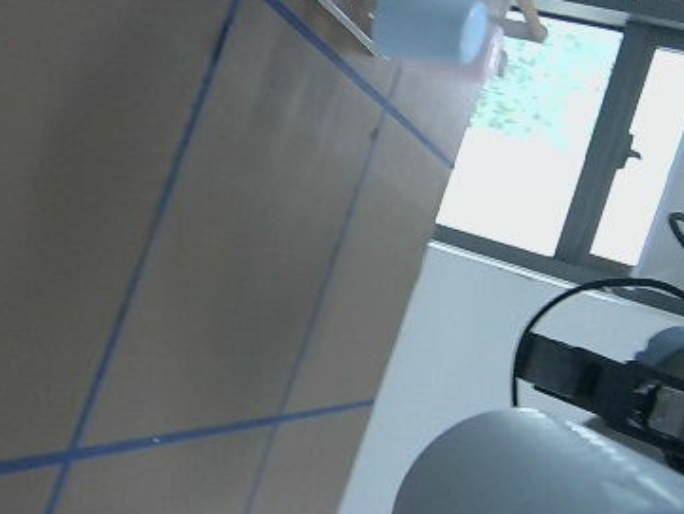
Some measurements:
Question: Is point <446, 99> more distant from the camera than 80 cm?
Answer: Yes.

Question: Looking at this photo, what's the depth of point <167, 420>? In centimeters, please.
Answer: 79.7 cm.

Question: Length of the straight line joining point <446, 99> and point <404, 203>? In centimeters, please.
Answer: 17.1 cm.

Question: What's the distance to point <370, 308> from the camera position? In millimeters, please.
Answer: 1242 mm.

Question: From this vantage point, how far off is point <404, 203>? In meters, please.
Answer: 1.237 m.

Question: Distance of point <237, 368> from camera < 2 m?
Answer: Yes.

